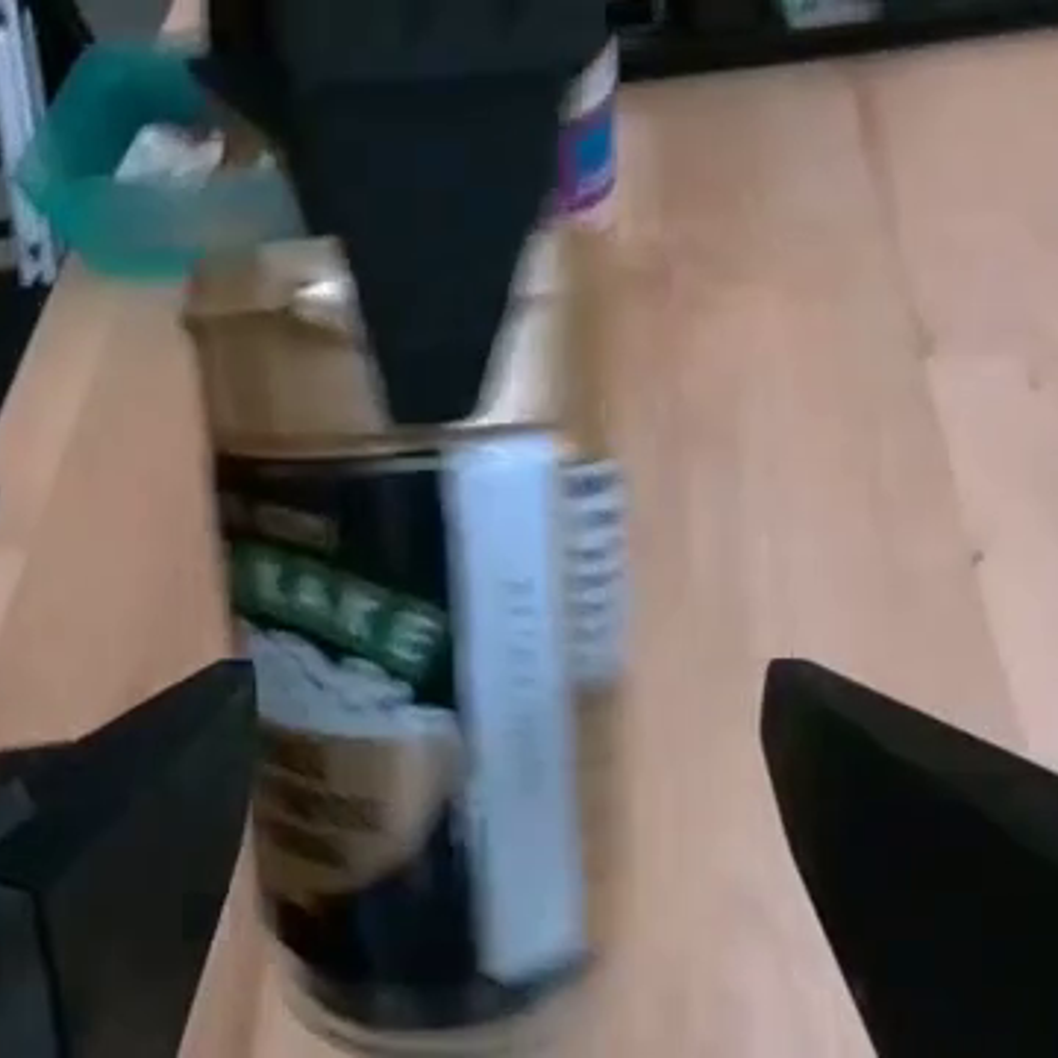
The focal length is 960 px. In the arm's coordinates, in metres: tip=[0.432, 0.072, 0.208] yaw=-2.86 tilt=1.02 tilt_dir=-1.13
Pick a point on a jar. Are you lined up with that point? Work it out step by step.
Jar: pixel (404, 706)
Spot straight below the gripper: (532, 737)
Error right in the image ≈ -0.015 m
Error up in the image ≈ 0.003 m
Image right, in the arm's axes = (cos(yaw), sin(yaw)) = (cos(-2.86), sin(-2.86)) = (-0.961, -0.278)
Image up, in the arm's axes = (-sin(yaw), cos(yaw)) = (0.278, -0.961)
Move = error right × image right + error up × image up = -0.015 × (-0.961, -0.278) + 0.003 × (0.278, -0.961) = (0.015, 0.001) m
Target = tip + move = (0.432, 0.072) + (0.015, 0.001) = (0.447, 0.073) m
Distance to move = √(0.015² + 0.001²) = 0.015 m
Lined up (within 0.02 m)? 0.015 < 0.02, so yes
